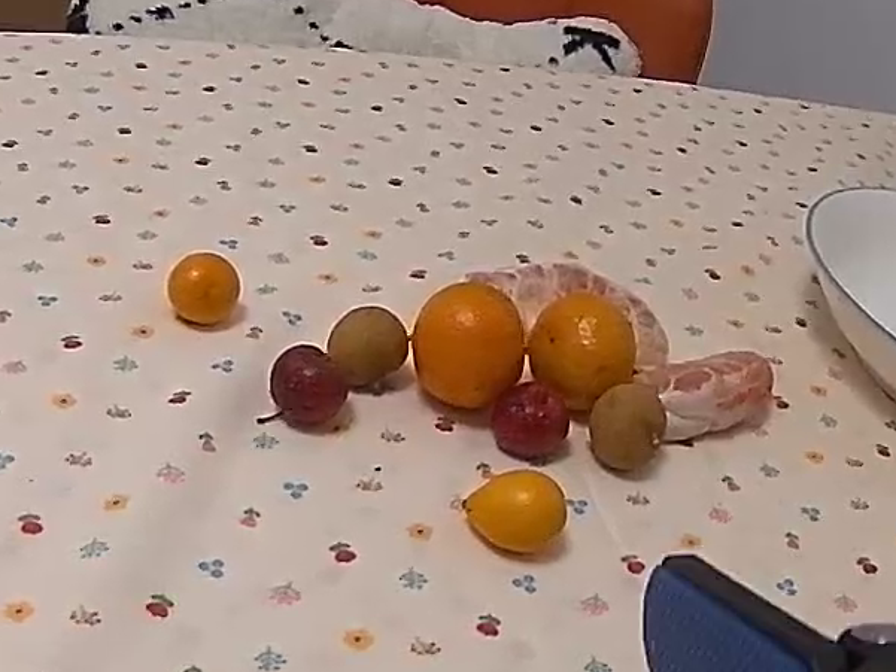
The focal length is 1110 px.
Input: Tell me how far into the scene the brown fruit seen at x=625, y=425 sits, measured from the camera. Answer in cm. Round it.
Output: 35
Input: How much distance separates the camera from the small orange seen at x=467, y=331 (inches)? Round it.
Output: 14
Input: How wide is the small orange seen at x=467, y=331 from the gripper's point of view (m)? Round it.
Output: 0.04
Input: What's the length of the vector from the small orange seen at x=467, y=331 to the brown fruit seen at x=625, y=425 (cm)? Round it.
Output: 6
